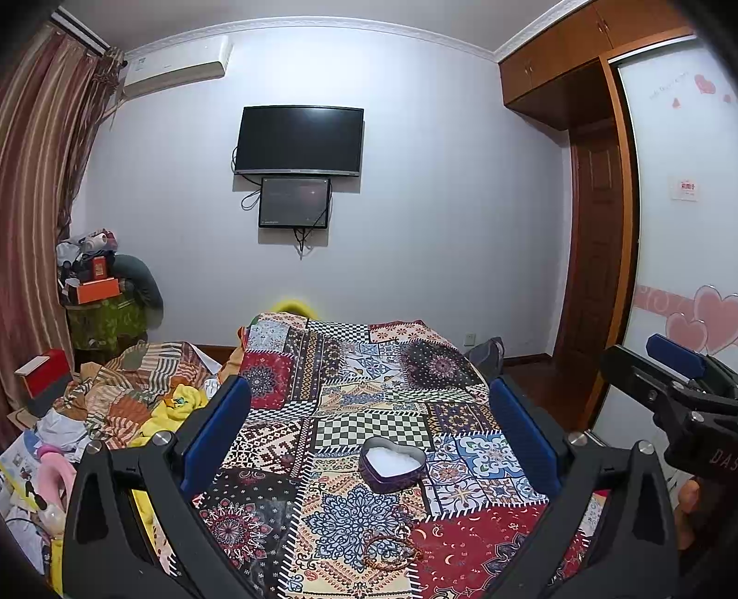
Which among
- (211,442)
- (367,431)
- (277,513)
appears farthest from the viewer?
(367,431)

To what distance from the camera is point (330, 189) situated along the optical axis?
4.925 feet

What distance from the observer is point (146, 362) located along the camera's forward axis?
897mm

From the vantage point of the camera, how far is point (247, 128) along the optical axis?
131.2 cm

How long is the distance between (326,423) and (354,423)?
0.169 feet

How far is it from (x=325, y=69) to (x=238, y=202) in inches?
40.29

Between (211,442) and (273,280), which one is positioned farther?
(273,280)

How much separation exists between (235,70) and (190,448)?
2.106 meters

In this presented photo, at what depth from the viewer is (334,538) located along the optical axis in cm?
25.4

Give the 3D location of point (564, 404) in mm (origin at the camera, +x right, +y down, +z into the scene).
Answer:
(1355, 733, 1538)

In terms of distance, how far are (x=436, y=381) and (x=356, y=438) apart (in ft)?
1.517

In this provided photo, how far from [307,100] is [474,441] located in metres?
1.839

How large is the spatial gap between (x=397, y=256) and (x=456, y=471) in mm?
1440

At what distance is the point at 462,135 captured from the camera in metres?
1.606

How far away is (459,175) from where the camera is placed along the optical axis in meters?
1.664

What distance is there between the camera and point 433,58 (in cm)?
144.0

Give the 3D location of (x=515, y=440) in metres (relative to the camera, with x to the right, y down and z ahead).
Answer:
(0.051, 0.050, 0.082)

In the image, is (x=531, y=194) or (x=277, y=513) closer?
(x=277, y=513)

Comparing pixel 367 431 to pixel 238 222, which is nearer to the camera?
pixel 367 431

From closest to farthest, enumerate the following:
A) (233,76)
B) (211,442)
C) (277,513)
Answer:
(211,442)
(277,513)
(233,76)

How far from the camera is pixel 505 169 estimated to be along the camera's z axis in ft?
5.593

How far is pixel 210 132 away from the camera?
52.40 inches

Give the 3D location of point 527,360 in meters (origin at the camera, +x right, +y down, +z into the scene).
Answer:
(1.321, 0.517, 2.087)
